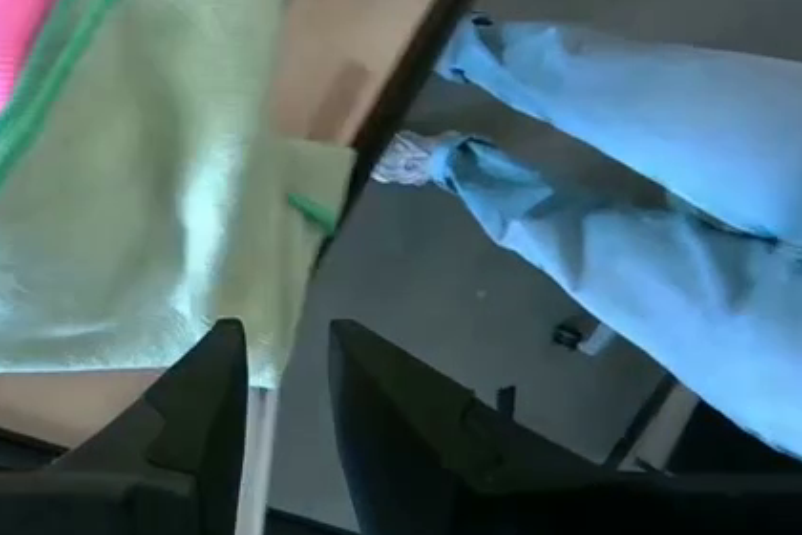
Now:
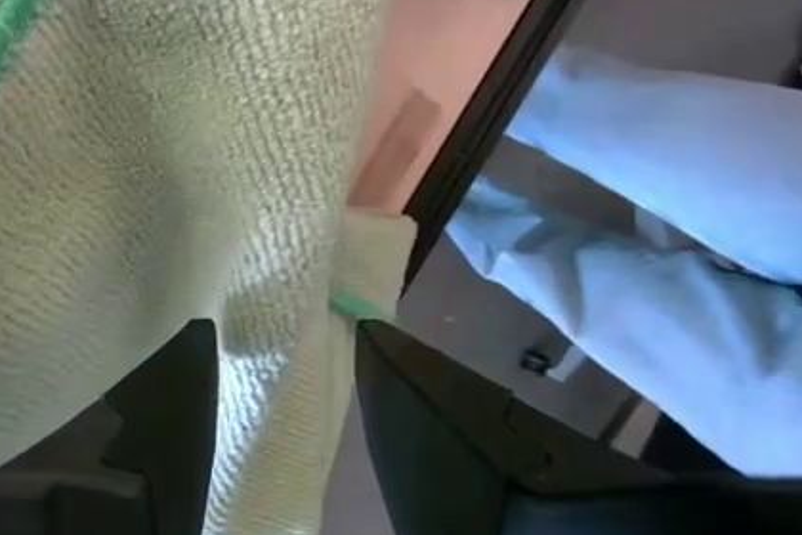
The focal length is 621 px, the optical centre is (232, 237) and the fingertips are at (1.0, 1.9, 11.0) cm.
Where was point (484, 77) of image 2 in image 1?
[402, 50]
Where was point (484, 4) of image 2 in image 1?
out of view
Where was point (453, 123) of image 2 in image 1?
[383, 84]
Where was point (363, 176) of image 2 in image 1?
[317, 119]
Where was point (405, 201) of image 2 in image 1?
[351, 138]
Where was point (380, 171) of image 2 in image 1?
[328, 116]
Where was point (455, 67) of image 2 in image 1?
[378, 44]
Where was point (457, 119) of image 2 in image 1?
[386, 81]
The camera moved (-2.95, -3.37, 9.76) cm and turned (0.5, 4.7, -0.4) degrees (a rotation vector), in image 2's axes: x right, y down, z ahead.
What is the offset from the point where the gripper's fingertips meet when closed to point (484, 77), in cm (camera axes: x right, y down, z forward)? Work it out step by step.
Same point in image 1: (402, 50)
Lens distortion: small
Without the rotation = (402, 50) rotated by (-0.5, -4.7, 0.4) degrees = (349, 60)
Parallax in x = 349 - 484 = -135 px
Pixels from centre = 349 - 232 = 117 px
Depth = (focal length * move right - pixels from centre * move ahead) / parallax = (621 * (-2.95) - 117 * 9.76) / (-135) = (-1831.95 - 1141.92) / (-135) = -2973.87 / (-135) = 22.0 cm
Right of the camera = (x - centre x) * depth / focal length = (484 - 232) * 22.0 / 621 = 8.9 cm
Down from the camera = (y - centre y) * depth / focal length = (77 - 237) * 22.0 / 621 = -5.7 cm
Offset = (right, down, depth) - fingertips = (8.9, -5.7, 22.0) - (1.0, 1.9, 11.0) = (7.9, -7.6, 11.0) cm
Between the fingers? no
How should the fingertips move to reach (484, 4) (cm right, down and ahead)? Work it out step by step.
Same point in image 1: out of view, so can't triangulate
Depth ~ 21.0 cm
Right of the camera = (x - centre x) * depth / focal length = (484 - 232) * 21.0 / 621 = 8.5 cm
Down from the camera = (y - centre y) * depth / focal length = (4 - 237) * 21.0 / 621 = -7.9 cm
Offset = (right, down, depth) - fingertips = (8.5, -7.9, 21.0) - (1.0, 1.9, 11.0) = (7.5, -9.8, 10.0) cm
Between the fingers? no
